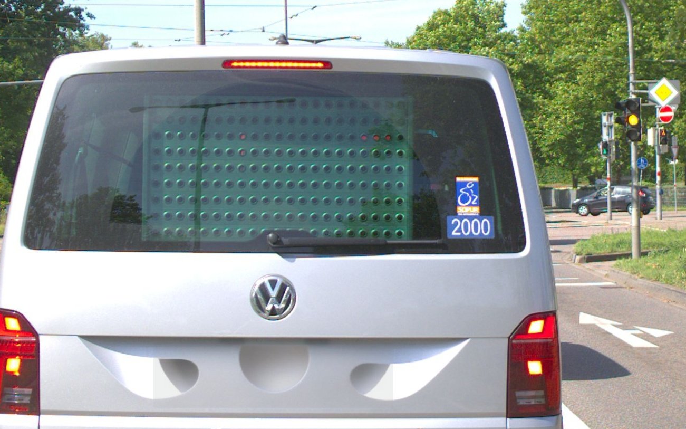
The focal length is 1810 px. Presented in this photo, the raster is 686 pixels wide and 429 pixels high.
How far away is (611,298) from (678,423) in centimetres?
1341

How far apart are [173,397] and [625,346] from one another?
40.1ft

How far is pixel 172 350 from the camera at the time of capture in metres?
5.37

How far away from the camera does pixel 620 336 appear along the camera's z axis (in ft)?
61.0

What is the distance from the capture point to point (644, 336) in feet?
61.1

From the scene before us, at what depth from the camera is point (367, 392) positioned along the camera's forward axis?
18.4 ft

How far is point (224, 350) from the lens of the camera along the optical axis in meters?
5.36

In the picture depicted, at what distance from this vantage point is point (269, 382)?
5.42 metres

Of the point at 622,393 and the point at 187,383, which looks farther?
the point at 622,393

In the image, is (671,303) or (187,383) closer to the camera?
(187,383)

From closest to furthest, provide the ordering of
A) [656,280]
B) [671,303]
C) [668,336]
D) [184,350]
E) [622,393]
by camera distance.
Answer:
[184,350] < [622,393] < [668,336] < [671,303] < [656,280]

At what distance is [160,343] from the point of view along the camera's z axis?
5404 millimetres

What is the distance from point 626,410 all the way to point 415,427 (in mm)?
7348

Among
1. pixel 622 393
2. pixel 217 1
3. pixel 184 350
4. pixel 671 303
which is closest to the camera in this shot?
pixel 184 350

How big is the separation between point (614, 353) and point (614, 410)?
14.5ft

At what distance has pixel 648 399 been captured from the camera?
43.0 feet

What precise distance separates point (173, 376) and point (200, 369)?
94 mm

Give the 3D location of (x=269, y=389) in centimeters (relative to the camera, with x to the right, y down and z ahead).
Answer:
(-22, 52, 541)

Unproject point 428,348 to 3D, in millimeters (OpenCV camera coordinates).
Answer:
(255, 395, 5383)

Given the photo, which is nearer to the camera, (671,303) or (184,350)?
(184,350)

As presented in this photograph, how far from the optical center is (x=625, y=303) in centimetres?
2403

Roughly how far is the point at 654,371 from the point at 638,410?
2572 millimetres

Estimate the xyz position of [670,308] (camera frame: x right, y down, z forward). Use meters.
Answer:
(4.19, 1.20, 23.00)
